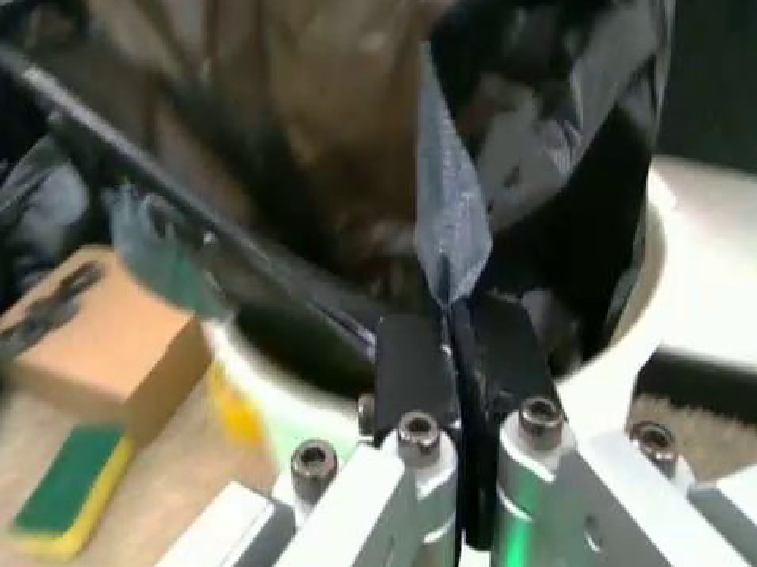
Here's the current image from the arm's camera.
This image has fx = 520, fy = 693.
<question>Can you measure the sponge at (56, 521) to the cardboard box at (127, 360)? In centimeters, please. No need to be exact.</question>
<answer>15 centimeters</answer>
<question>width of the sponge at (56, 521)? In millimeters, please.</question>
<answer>72 millimeters</answer>
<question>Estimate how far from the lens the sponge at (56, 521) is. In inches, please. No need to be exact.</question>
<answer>20 inches</answer>
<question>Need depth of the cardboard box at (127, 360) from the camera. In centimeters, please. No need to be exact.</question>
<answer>60 centimeters</answer>
